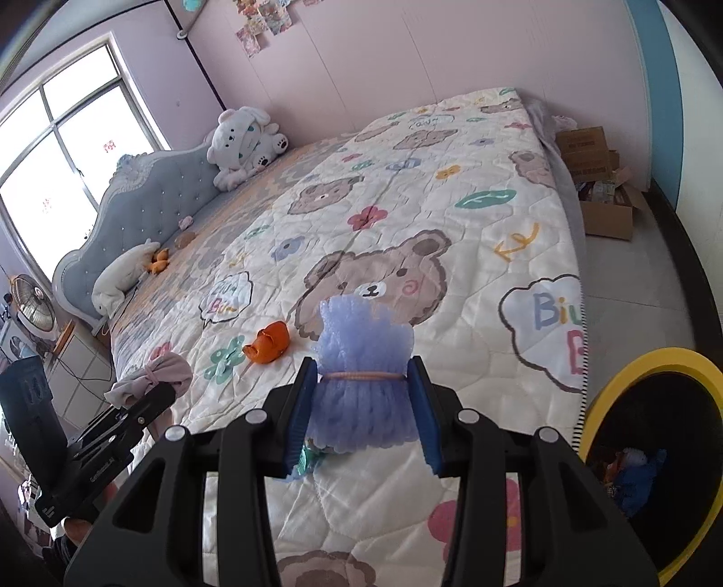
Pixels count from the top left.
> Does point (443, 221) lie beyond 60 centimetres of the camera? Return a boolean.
false
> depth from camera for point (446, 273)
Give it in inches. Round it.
roughly 13 inches
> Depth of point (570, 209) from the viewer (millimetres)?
roughly 358 millimetres
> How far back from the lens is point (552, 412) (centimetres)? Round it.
roughly 18 centimetres
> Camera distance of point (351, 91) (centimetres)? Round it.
roughly 139 centimetres
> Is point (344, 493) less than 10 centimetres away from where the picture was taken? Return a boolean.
false
